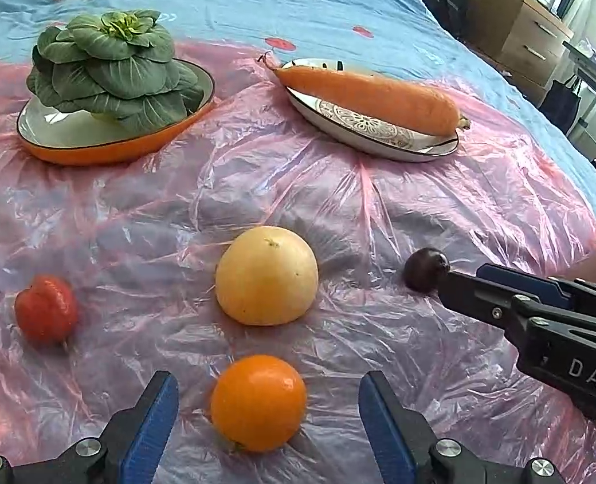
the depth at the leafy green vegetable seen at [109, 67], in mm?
approximately 199 mm
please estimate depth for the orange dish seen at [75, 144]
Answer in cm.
approximately 21.5 cm
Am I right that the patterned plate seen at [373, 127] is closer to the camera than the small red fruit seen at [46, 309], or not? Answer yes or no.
no
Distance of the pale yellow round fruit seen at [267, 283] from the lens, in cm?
approximately 15.8 cm
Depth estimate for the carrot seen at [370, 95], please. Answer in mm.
approximately 296 mm
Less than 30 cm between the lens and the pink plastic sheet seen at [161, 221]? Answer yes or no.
yes
